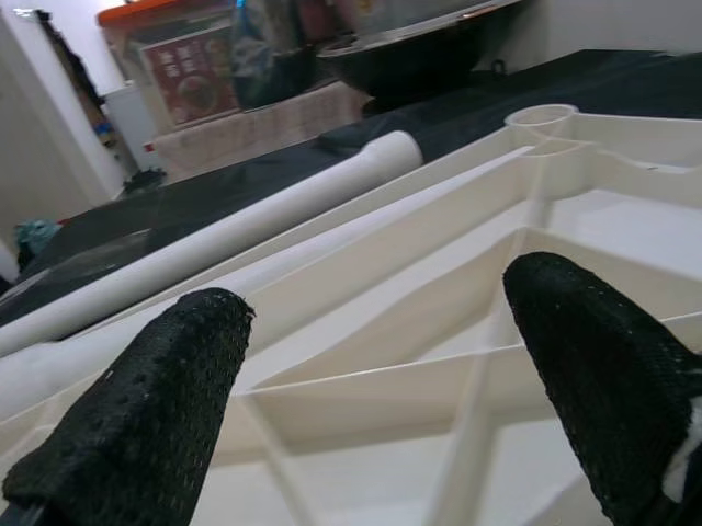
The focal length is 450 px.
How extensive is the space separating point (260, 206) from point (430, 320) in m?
0.206

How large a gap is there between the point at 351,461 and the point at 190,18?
1049 mm

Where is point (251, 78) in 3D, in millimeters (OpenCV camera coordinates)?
(-230, -412, 1011)

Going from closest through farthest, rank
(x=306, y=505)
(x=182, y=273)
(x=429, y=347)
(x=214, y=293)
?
(x=214, y=293) → (x=306, y=505) → (x=429, y=347) → (x=182, y=273)

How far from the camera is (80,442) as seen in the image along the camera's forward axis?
2.17 inches

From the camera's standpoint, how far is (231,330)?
0.301 ft

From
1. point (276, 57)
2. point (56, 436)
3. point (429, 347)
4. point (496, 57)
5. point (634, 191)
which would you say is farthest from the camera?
point (276, 57)

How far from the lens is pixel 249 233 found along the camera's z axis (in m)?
0.358

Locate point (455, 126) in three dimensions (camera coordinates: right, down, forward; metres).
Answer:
(0.117, -0.151, 0.504)

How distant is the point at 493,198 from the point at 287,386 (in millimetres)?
182

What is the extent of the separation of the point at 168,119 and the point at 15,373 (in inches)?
36.17

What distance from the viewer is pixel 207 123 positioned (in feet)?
3.356

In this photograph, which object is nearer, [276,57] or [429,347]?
[429,347]

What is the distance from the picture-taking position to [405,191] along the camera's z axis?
326 mm

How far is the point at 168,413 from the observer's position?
2.59 inches

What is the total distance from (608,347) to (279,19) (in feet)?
3.645

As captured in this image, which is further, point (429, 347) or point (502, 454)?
point (429, 347)

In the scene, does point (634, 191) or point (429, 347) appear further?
point (634, 191)

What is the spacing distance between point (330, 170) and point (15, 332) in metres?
0.265

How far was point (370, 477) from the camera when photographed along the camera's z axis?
15.5 centimetres

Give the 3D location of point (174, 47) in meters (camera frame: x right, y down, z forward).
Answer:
(-0.389, -0.463, 0.968)

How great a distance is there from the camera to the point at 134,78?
39.43 inches

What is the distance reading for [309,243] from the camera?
10.87 inches
